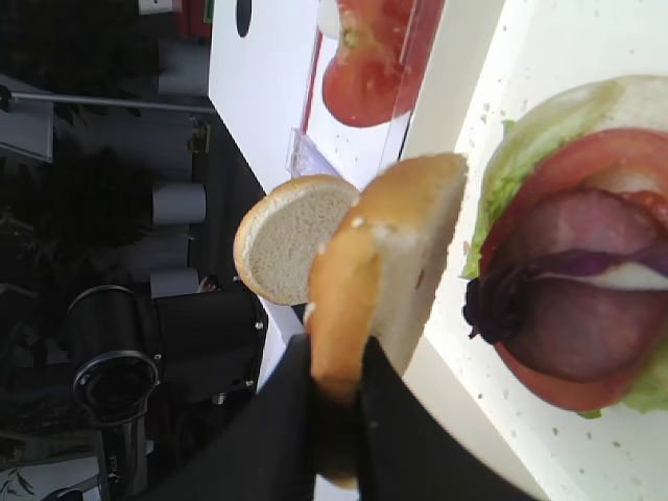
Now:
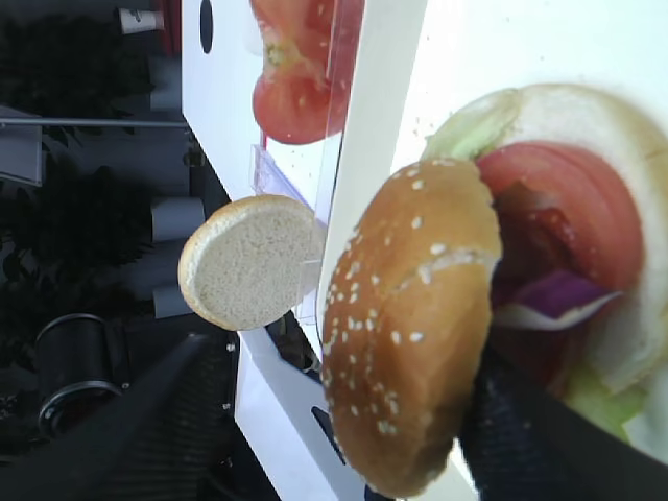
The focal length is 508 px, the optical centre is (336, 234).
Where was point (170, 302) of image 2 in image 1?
[166, 284]
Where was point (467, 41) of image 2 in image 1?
[548, 33]
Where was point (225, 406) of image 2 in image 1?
[249, 383]
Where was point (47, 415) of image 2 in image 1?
[82, 382]
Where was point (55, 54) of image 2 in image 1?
[66, 32]
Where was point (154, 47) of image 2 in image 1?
[169, 30]
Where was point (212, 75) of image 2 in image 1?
[246, 60]
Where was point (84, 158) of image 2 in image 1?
[88, 137]
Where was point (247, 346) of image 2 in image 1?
[276, 324]
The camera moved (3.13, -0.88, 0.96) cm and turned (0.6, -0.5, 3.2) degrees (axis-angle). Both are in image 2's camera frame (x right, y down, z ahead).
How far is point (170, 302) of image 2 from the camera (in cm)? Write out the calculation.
In image 1: (166, 284)
Lens distortion: small
With the camera's turn undone = (166, 284) rotated by (-0.6, 0.5, -3.2) degrees = (174, 299)
Disparity in x = 174 − 170 = 4 px, too small to triangulate
Depth by eye ≈ 362.8 cm
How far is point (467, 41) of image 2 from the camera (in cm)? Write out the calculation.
In image 1: (548, 33)
Lens distortion: small
With the camera's turn undone = (548, 33) rotated by (-0.6, 0.5, -3.2) degrees = (541, 27)
Disparity in x = 541 − 467 = 74 px
Pixels from centre = 541 − 336 = 205 px
Depth = (focal length × move right − pixels from centre × move ahead) / disparity = (508 × 3.13 − 205 × 0.96) / 74 = (1590.04 − 196.8) / 74 = 1393.24 / 74 = 18.8 cm
